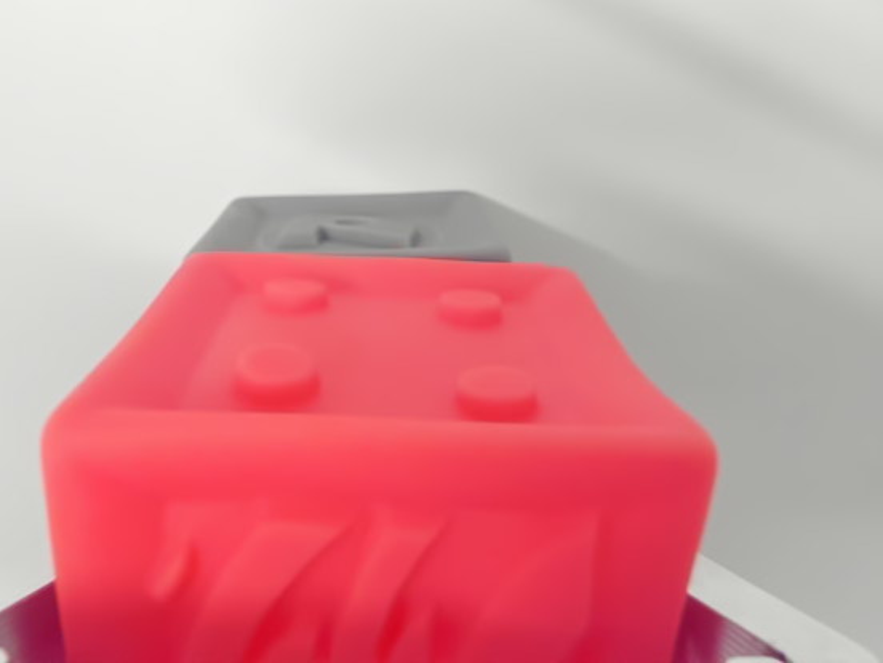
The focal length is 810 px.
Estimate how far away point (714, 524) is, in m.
0.203
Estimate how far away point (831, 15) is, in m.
0.169
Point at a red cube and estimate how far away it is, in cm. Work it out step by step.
Location: (378, 455)
Edges: (43, 458), (715, 458)
Size in the image = 715 − 43 = 672 px
True size ≈ 5.6 cm
Distance = focal length × true size ÷ size in the image = 810 × 5.6 ÷ 672 = 6.8 cm
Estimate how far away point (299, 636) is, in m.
0.073
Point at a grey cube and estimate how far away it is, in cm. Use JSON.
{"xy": [378, 228], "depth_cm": 14.9}
